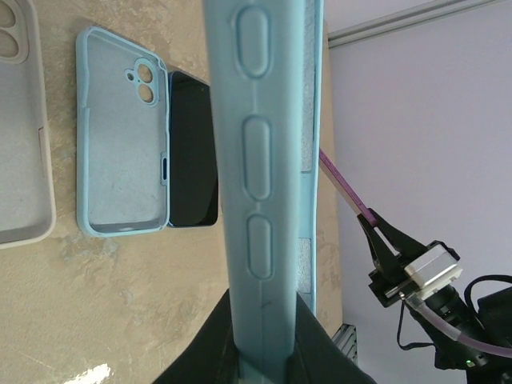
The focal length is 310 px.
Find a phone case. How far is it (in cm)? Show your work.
Position in the image: (122, 123)
Edge pixels: (122, 37), (123, 234)
Size in pixels = √((123 − 122)² + (234 − 37)²) = 197 px
Physical size ≈ 15.1 cm
Distance from the camera = focal length × physical size ÷ size in pixels = 310 × 15.1 ÷ 197 = 23.8 cm
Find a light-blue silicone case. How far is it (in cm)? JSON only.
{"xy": [254, 38], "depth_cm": 3.7}
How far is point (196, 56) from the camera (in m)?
0.33
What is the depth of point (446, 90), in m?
0.67
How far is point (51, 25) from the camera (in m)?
0.20
